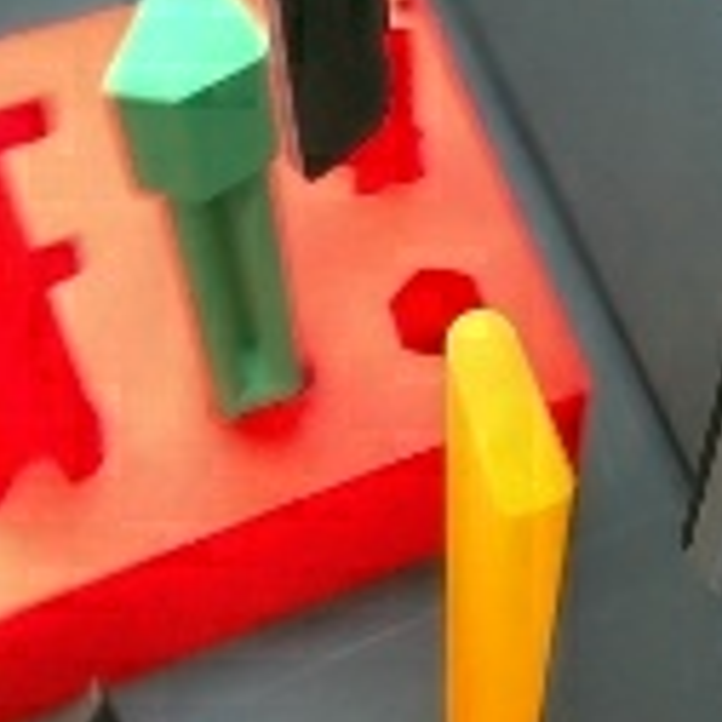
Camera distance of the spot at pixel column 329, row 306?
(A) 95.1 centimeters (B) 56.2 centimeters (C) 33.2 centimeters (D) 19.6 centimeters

C

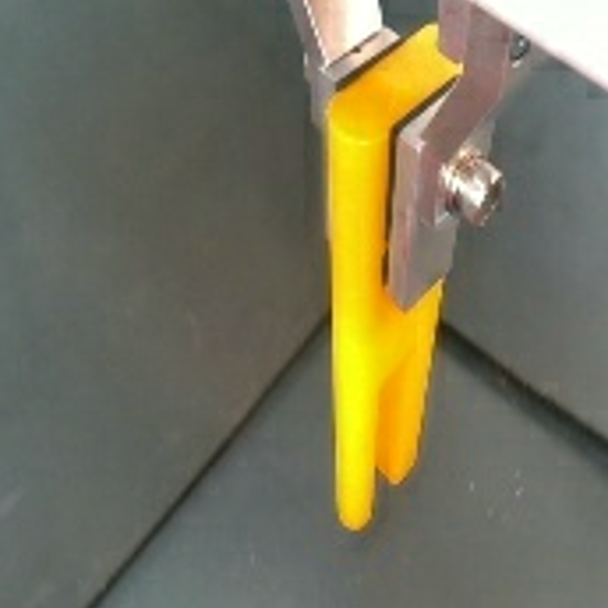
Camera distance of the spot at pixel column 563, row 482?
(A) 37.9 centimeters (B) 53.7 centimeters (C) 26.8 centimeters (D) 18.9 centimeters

C

